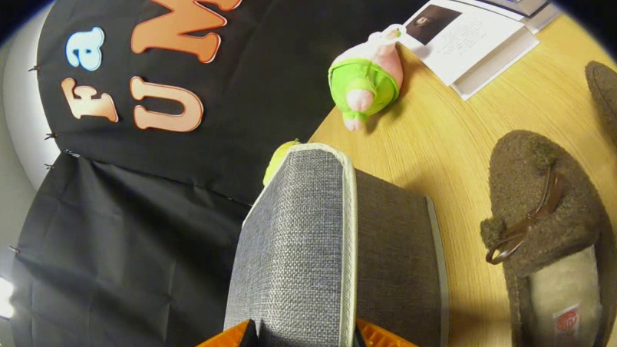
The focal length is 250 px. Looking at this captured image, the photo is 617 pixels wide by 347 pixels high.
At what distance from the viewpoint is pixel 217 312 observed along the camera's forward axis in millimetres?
831

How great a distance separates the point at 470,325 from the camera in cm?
14.0

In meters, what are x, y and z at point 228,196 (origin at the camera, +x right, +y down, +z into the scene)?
(-0.395, 0.123, 1.193)

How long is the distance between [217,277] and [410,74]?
104.4 cm

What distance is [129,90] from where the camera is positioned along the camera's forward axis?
703 mm

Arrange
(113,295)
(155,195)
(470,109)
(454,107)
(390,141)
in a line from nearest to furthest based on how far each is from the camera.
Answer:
(470,109)
(454,107)
(390,141)
(113,295)
(155,195)

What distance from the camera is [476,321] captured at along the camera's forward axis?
0.138 m

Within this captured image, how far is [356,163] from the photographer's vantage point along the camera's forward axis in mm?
454

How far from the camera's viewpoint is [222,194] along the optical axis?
3.864 ft

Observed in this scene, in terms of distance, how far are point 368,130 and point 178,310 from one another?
3.339ft

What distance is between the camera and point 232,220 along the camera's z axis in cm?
109.0

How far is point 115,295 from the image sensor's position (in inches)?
28.04

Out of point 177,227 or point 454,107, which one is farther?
point 177,227

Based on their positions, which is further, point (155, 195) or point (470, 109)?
point (155, 195)

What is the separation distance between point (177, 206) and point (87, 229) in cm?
51.3

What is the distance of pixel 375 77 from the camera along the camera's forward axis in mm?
337

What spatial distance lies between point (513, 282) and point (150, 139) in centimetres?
118.0

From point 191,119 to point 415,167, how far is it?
0.798 metres

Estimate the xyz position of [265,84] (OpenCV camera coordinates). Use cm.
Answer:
(-12.2, -30.9, 70.5)

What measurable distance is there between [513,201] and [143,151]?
125.1 centimetres

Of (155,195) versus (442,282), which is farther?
(155,195)

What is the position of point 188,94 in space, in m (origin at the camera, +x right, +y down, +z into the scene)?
(-0.390, -0.319, 0.739)

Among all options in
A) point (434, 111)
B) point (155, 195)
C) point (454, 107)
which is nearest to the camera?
point (454, 107)
